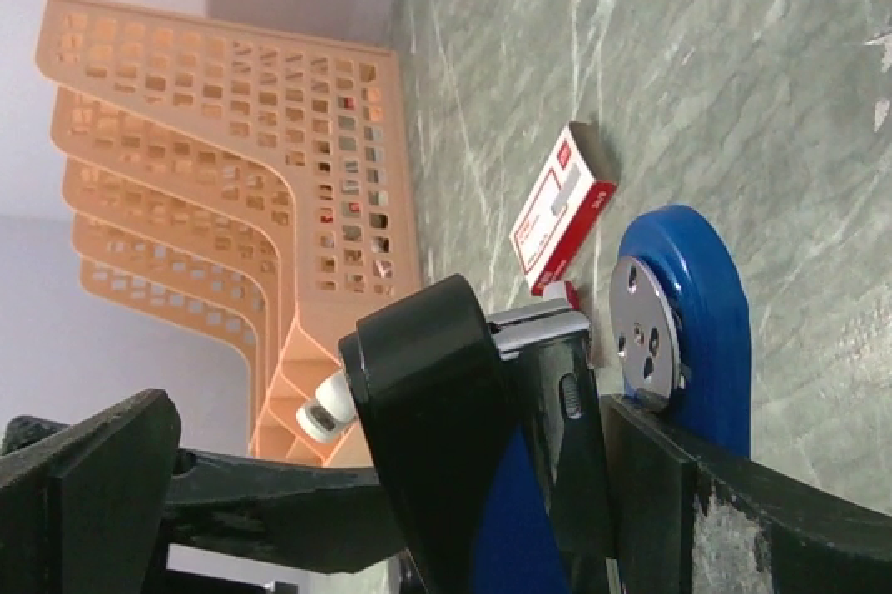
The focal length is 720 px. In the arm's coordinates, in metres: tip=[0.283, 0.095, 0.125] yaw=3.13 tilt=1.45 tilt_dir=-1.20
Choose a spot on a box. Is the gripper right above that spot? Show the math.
Box: at (573, 190)
Spot straight below the gripper: (834, 434)
Offset right in the image ≈ -0.091 m
Offset up in the image ≈ 0.111 m
Image right, in the arm's axes = (cos(yaw), sin(yaw)) = (cos(3.13), sin(3.13)) = (-1.000, 0.012)
Image up, in the arm's axes = (-sin(yaw), cos(yaw)) = (-0.012, -1.000)
Move = offset right × image right + offset up × image up = -0.091 × (-1.000, 0.012) + 0.111 × (-0.012, -1.000) = (0.090, -0.112) m
Goal = tip + move = (0.283, 0.095) + (0.090, -0.112) = (0.373, -0.017) m
Length of the move = √(0.090² + (-0.112)²) = 0.144 m
Lined up (within 0.02 m)? 0.144 ≥ 0.02, so no
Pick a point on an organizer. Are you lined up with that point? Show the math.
Organizer: at (240, 115)
Spot straight below the gripper: (834, 434)
Offset right in the image ≈ -0.341 m
Offset up in the image ≈ 0.276 m
Image right, in the arm's axes = (cos(yaw), sin(yaw)) = (cos(3.13), sin(3.13)) = (-1.000, 0.012)
Image up, in the arm's axes = (-sin(yaw), cos(yaw)) = (-0.012, -1.000)
Move = offset right × image right + offset up × image up = -0.341 × (-1.000, 0.012) + 0.276 × (-0.012, -1.000) = (0.338, -0.280) m
Goal = tip + move = (0.283, 0.095) + (0.338, -0.280) = (0.621, -0.185) m
Length of the move = √(0.338² + (-0.280)²) = 0.439 m
Lined up (within 0.02 m)? 0.439 ≥ 0.02, so no
